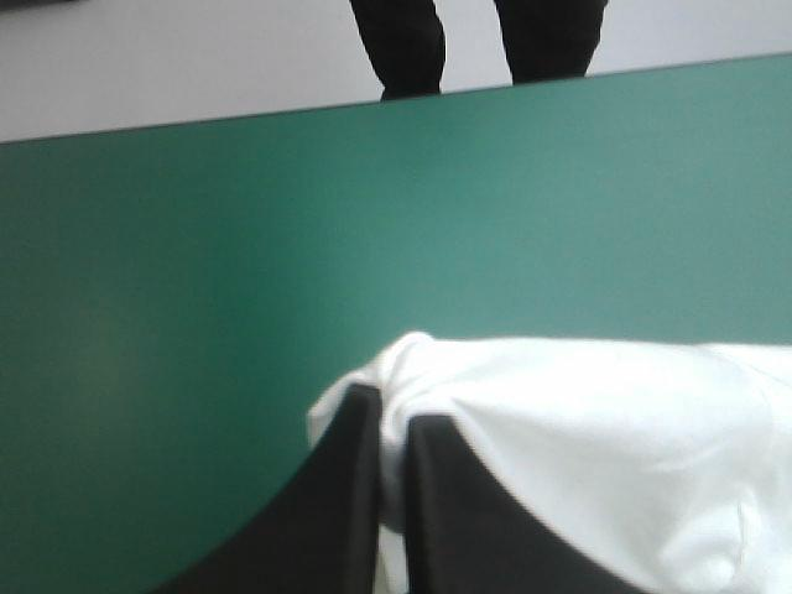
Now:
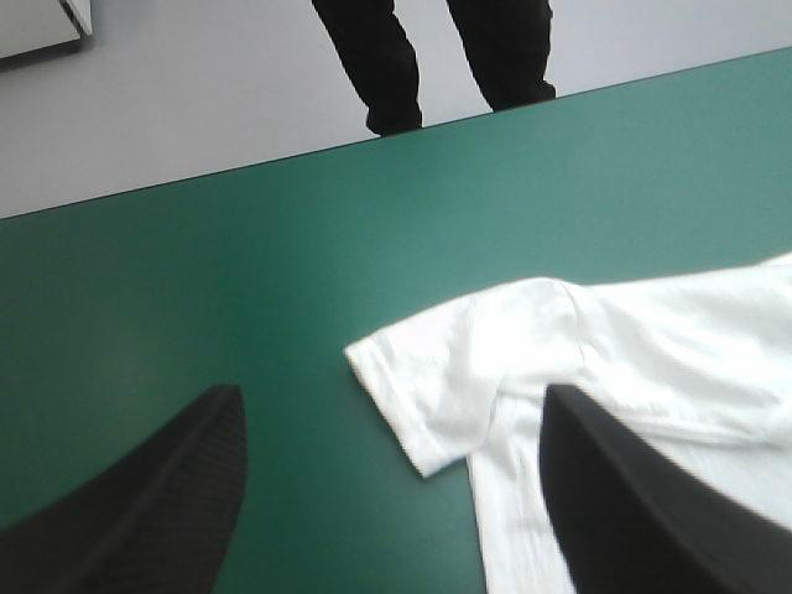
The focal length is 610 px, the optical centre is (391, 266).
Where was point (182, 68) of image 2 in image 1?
[181, 27]
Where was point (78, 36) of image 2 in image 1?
out of view
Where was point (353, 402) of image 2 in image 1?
hidden
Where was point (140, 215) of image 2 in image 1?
[32, 177]
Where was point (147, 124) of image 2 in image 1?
[136, 84]
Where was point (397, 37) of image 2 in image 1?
[421, 4]
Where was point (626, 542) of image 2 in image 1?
on the gripper
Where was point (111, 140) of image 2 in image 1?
[95, 97]
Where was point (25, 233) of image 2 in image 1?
out of view
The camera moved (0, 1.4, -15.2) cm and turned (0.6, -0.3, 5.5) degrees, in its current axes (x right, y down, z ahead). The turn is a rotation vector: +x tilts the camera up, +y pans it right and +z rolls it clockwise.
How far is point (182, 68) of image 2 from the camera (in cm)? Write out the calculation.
Match in image 1: (181, 27)
Lens distortion: small
Corrected for the turn = (181, 27) rotated by (-0.6, 0.3, -5.5) degrees = (164, 56)
Disparity in x = 164 − 182 = -18 px
Pixels from centre = 164 − 391 = -227 px
Depth = (focal length × move right − pixels from centre × move ahead) / disparity = (610 × 0 − (-227) × (-15.2)) / (-18) = (0 − 3450.4) / (-18) = -3450.4 / (-18) = 191.7 cm
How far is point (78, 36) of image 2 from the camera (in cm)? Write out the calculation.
Match in image 1: out of view, so can't triangulate
Depth ≈ 196.5 cm
